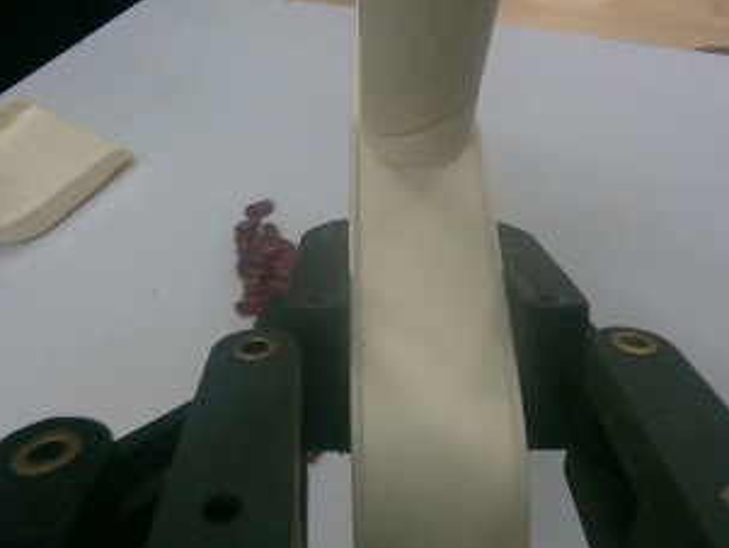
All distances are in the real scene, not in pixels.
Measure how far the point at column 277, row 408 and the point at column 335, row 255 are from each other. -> 38 millimetres.
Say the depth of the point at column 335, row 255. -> 95 millimetres.
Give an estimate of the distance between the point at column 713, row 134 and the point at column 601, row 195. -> 68 millimetres.
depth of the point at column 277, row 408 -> 63 millimetres.
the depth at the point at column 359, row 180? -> 97 millimetres.
